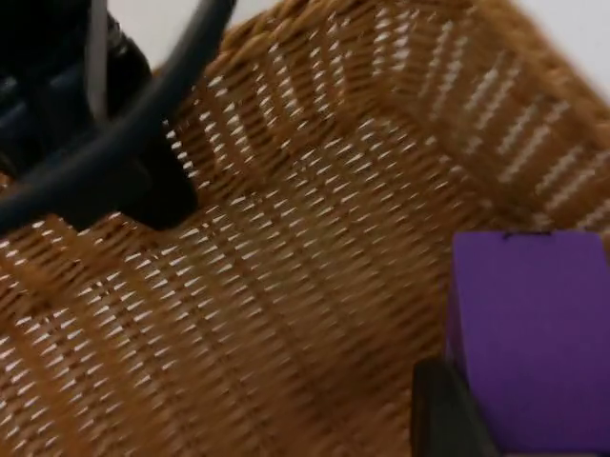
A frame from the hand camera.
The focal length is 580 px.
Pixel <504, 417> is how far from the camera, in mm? 101
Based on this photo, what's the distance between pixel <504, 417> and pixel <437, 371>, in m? 0.014
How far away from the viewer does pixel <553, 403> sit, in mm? 103
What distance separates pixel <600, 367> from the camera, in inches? 4.1
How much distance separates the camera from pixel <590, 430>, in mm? 101
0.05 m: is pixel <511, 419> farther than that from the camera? yes
